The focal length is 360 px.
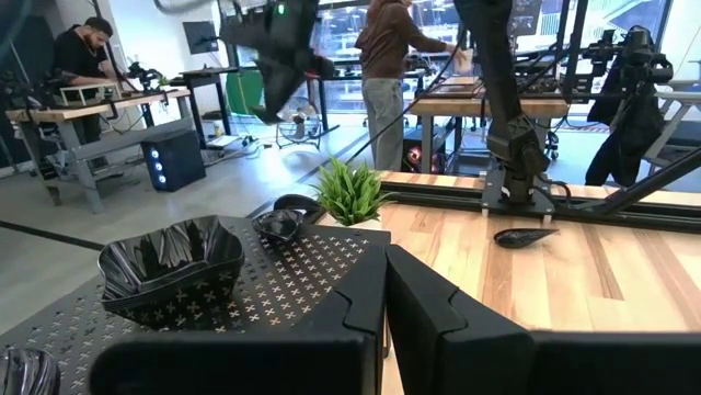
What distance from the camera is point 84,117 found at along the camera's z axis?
304.5cm

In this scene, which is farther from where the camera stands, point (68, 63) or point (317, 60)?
point (68, 63)

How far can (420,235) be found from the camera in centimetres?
63.7

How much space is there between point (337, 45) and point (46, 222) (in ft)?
12.30

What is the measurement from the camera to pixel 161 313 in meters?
0.23

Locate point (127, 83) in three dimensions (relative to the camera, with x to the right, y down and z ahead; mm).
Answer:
(-2192, -1139, 3422)

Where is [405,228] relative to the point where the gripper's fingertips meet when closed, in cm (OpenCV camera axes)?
(8.9, 3.2, 55.3)

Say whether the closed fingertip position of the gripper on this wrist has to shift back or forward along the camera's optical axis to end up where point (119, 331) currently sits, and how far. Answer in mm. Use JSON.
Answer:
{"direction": "forward", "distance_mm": 131}

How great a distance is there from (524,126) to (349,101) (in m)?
4.55

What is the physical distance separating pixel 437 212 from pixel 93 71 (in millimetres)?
3650

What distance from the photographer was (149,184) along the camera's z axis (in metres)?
3.60

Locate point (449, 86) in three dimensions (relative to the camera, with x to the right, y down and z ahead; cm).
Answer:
(64.2, -76.1, 234.8)

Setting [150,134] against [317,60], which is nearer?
[317,60]

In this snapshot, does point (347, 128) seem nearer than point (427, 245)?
No

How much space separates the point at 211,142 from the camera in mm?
4518

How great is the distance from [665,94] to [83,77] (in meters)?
4.24

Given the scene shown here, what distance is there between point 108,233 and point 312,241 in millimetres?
2964

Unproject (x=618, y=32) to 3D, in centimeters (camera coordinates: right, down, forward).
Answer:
(164.9, -104.6, 217.8)

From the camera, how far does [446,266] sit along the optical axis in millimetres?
545

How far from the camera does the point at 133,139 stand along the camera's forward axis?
3257 mm

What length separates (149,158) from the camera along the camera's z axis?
3.28 meters

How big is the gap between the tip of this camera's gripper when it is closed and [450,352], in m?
0.06

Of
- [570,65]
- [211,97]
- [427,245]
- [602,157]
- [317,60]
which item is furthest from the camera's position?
[211,97]

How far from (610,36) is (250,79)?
406.0 centimetres

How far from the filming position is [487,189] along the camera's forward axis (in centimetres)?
73.0

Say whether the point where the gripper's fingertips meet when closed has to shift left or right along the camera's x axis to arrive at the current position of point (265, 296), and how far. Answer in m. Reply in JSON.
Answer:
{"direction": "left", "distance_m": 0.074}

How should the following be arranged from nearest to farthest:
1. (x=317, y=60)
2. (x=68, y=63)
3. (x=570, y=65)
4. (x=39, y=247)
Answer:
1. (x=317, y=60)
2. (x=570, y=65)
3. (x=39, y=247)
4. (x=68, y=63)
